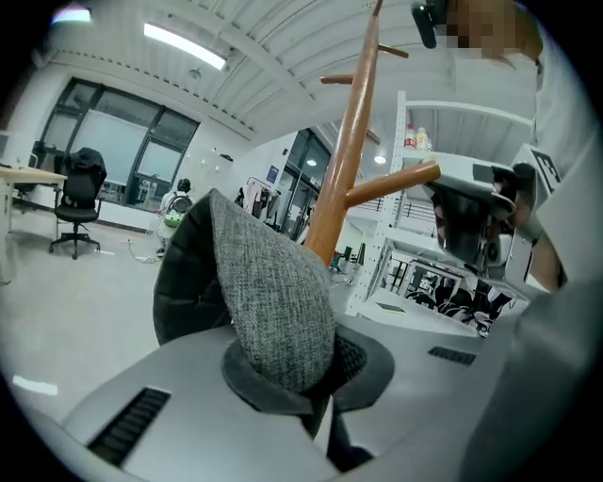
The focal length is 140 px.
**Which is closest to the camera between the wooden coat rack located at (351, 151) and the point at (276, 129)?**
The wooden coat rack located at (351, 151)

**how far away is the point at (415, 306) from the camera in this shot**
About 0.707 meters

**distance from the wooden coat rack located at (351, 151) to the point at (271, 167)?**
About 4.052 meters

